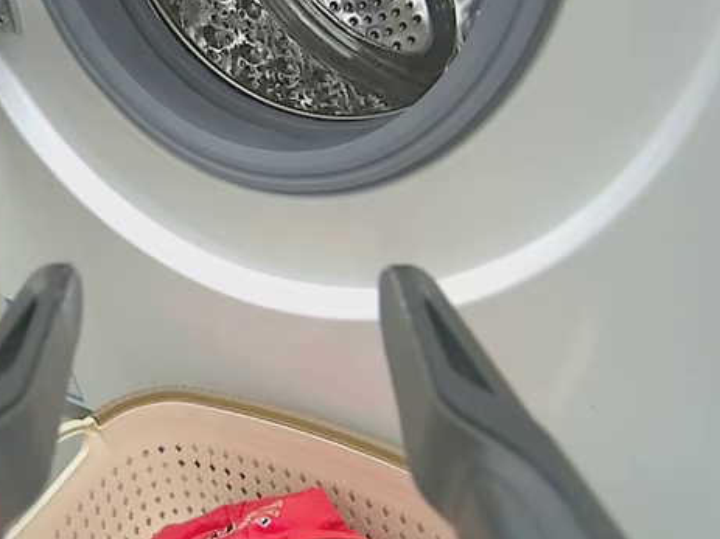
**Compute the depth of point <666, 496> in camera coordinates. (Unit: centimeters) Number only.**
44.5

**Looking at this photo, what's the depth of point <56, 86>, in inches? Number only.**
19.2

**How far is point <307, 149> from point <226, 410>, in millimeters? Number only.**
202

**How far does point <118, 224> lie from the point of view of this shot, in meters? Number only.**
0.518

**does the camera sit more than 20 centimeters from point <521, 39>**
yep

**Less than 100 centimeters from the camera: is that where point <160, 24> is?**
yep

